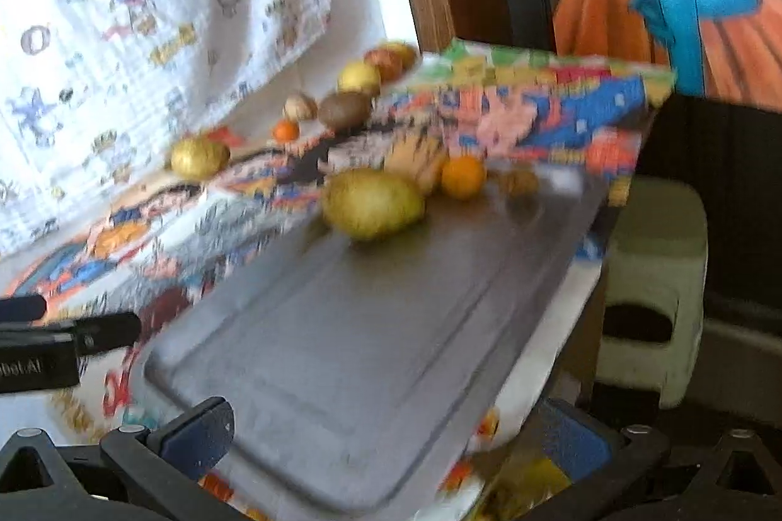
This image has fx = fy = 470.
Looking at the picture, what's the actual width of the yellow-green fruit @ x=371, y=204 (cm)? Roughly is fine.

Just about 5 centimeters.

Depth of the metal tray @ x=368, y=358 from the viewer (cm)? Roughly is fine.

About 24 centimeters.

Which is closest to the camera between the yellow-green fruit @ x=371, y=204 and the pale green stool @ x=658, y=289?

The yellow-green fruit, it seems.

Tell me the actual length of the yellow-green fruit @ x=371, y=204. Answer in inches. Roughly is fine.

Best guess, 3 inches.

